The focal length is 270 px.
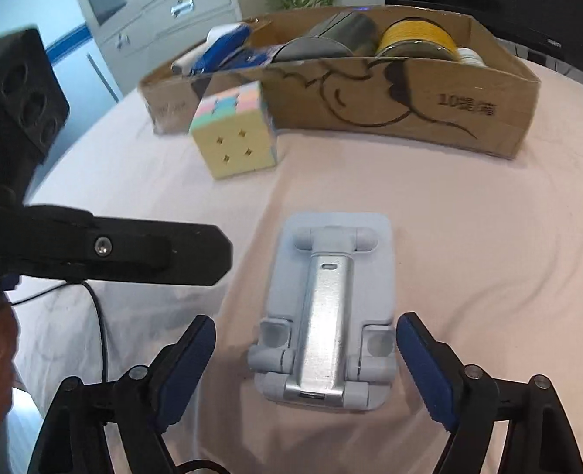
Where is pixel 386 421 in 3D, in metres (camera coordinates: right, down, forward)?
(0.044, 0.087, 0.100)

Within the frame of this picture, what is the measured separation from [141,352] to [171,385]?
0.343ft

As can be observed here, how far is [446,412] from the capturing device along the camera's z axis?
0.187 ft

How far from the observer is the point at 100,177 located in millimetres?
310

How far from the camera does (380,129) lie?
206 mm

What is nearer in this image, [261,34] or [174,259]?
[174,259]

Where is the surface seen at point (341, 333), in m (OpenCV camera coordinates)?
(0.021, 0.041, 0.108)

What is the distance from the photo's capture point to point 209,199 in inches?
8.39

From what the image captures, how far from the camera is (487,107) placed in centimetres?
14.3

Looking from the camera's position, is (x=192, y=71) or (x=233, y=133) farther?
(x=192, y=71)

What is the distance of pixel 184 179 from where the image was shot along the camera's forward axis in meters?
0.240

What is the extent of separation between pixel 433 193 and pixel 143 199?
25.8cm

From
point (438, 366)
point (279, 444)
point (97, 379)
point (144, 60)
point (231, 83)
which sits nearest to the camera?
point (438, 366)

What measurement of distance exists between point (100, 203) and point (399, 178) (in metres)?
0.321

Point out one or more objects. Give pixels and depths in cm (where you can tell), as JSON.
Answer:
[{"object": "blue stapler", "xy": [221, 49], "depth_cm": 25.2}, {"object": "cube", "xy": [234, 136], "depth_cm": 19.2}, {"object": "black cable", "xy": [103, 342]}, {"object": "light blue folded phone stand", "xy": [326, 311], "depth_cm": 11.4}]

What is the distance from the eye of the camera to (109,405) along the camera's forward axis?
0.056m

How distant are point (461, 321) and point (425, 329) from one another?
4.7 cm

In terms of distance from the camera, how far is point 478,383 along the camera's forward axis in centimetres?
5.9
